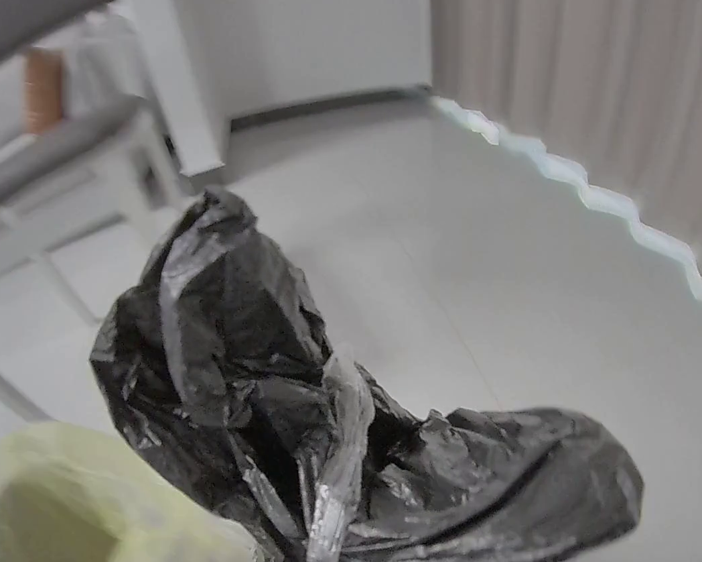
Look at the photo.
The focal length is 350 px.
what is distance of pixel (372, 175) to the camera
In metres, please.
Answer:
~1.171 m
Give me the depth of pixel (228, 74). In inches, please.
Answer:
~63.6 in
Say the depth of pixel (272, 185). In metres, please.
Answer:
~1.188 m
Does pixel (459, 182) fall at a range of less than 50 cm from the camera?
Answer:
no
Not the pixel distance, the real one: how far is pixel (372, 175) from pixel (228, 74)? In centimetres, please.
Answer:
~106.1 cm
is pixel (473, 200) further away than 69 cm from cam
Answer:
yes
